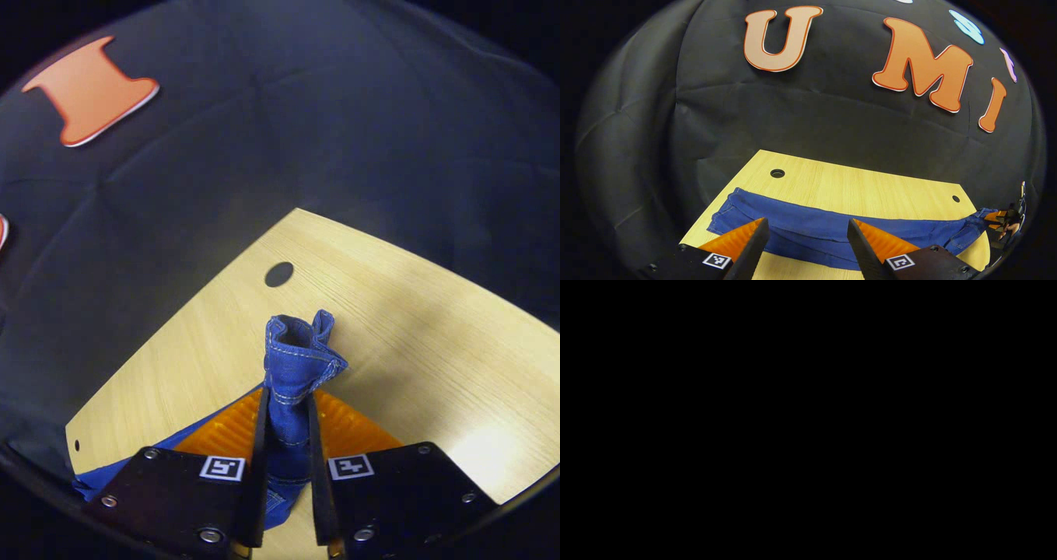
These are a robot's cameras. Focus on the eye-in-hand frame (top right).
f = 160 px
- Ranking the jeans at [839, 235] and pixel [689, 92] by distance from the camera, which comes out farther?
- Pixel [689, 92].
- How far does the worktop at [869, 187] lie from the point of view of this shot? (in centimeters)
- Approx. 56.9cm.
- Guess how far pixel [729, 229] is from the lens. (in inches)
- Approx. 12.1in.
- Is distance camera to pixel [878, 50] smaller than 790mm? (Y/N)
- Y.
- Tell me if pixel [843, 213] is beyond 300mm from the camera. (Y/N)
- Y.
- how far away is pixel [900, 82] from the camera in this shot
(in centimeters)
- Approx. 40.9cm.
